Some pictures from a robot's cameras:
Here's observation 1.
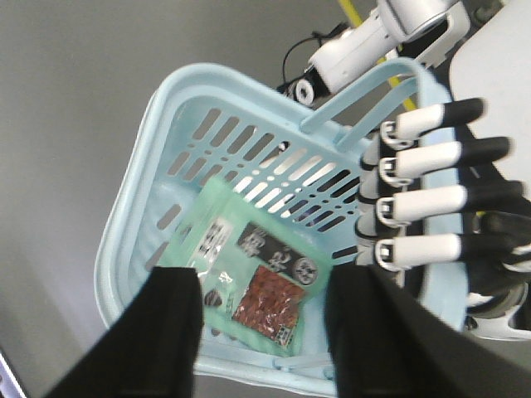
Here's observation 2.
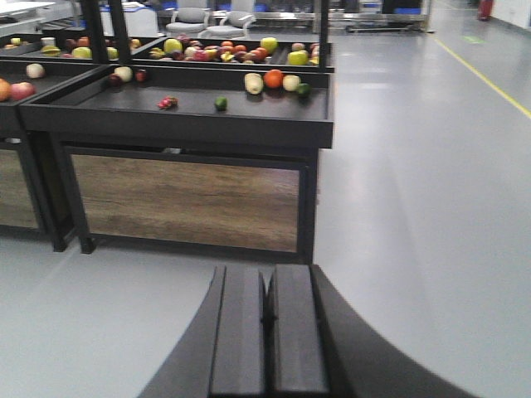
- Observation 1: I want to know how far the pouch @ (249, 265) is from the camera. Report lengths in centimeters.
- About 43.0cm.
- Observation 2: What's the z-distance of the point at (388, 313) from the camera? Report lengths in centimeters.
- Depth: 154.1cm.
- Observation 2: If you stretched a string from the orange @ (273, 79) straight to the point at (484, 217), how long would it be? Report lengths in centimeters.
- Estimated: 129.8cm.
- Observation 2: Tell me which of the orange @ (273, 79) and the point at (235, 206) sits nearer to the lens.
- The point at (235, 206), by the look of it.
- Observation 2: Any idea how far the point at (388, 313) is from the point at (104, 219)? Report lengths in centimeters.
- Best guess: 119.9cm.
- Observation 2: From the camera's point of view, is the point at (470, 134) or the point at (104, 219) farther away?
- Probably the point at (470, 134).
